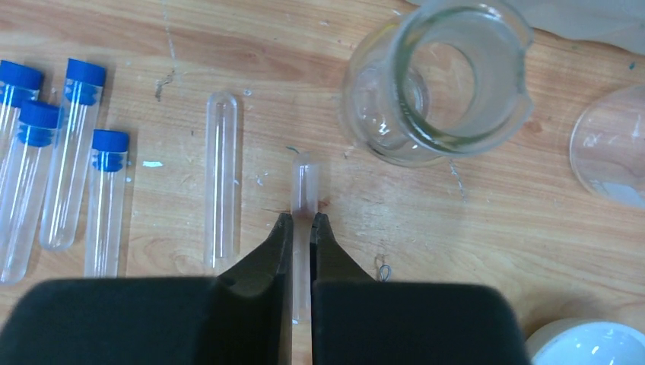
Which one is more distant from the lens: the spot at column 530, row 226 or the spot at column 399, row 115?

the spot at column 530, row 226

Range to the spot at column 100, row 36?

139 mm

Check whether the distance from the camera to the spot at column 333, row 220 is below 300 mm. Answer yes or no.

yes

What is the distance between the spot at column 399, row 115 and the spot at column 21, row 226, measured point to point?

173 mm

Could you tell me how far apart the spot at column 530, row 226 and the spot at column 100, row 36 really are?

216 mm

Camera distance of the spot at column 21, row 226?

146 mm

